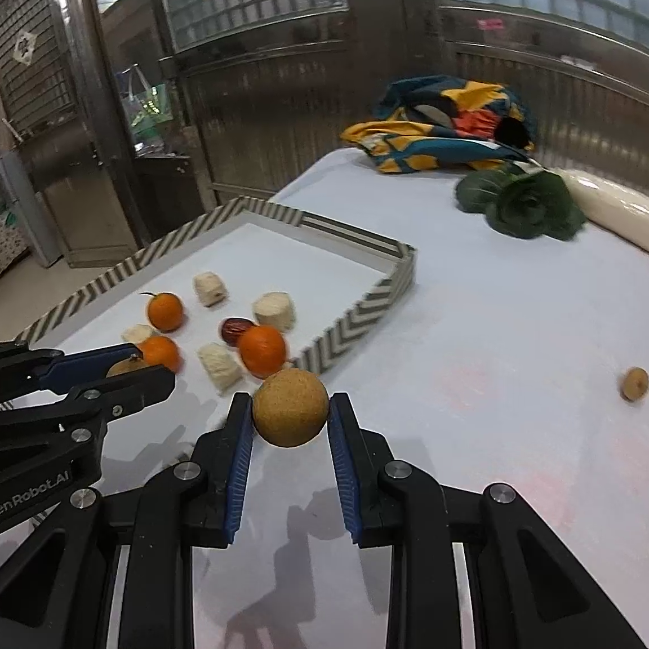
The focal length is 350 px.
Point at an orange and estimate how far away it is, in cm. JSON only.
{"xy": [260, 347], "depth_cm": 21.6}
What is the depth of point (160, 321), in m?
0.271
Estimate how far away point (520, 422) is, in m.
0.173
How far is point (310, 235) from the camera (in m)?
0.342
